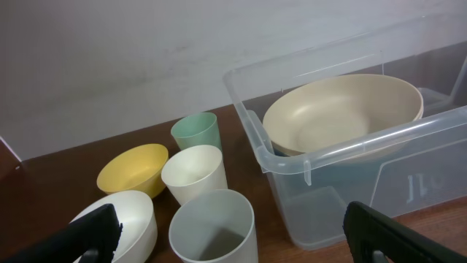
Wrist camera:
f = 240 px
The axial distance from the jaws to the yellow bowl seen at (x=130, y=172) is 28 centimeters.
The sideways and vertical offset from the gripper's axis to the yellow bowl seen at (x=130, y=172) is 19 centimeters left and 18 centimeters down.
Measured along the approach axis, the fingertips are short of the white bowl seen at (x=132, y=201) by 18 centimeters.
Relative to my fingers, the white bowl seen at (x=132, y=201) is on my left.
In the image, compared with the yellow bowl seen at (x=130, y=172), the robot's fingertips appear lower.
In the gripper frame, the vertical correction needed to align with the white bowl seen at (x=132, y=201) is 16 centimeters down.
